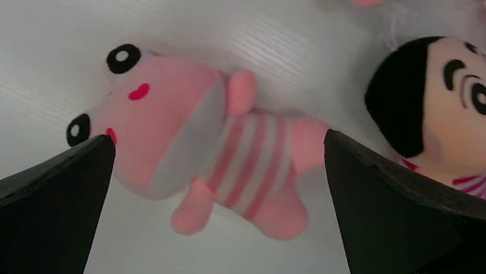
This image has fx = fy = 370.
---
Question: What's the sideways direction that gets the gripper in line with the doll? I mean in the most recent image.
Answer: right

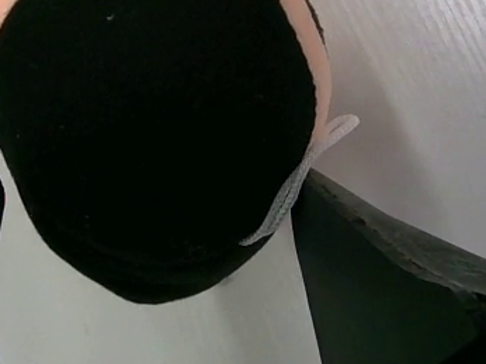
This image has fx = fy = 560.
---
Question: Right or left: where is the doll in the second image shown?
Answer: left

